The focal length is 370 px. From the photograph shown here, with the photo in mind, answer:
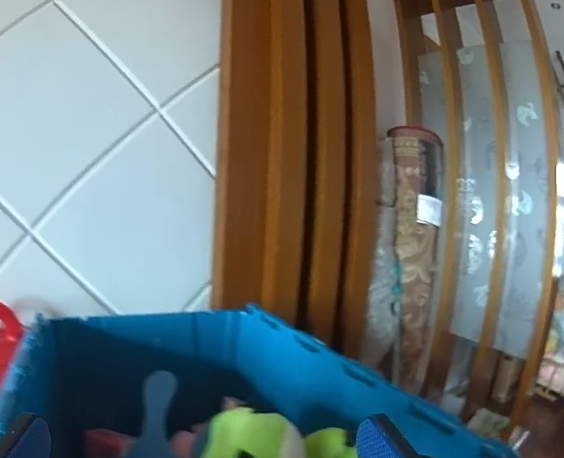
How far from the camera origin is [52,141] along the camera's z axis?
2.324ft

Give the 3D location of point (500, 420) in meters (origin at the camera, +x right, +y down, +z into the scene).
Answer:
(0.902, 0.662, 1.141)

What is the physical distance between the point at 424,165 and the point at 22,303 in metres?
1.269

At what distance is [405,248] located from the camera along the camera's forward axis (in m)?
1.225

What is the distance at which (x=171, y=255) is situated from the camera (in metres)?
0.896

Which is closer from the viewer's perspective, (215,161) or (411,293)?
(215,161)

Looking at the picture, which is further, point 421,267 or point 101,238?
point 421,267

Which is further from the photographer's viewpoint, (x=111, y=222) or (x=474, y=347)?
(x=474, y=347)

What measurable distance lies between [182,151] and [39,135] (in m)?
0.353

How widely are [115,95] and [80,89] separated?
85 millimetres

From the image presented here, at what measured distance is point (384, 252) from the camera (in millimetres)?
1183

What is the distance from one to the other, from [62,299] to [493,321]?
139.2 cm

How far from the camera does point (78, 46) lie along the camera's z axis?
28.58 inches

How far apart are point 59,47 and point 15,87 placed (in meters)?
0.143

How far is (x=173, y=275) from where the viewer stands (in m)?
0.900

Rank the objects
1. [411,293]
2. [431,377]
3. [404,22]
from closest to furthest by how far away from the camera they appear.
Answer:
[411,293] < [431,377] < [404,22]

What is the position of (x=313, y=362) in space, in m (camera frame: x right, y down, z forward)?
(0.047, 0.179, 0.487)

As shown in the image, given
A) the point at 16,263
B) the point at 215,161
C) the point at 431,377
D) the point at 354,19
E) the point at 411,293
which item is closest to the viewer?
the point at 16,263

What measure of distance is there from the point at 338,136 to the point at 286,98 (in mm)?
191

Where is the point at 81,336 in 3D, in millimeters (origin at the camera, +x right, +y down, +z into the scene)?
(-338, 175, 548)

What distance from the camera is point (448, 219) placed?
1.345m

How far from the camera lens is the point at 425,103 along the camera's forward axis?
150.4 cm

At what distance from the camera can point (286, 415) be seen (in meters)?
0.517
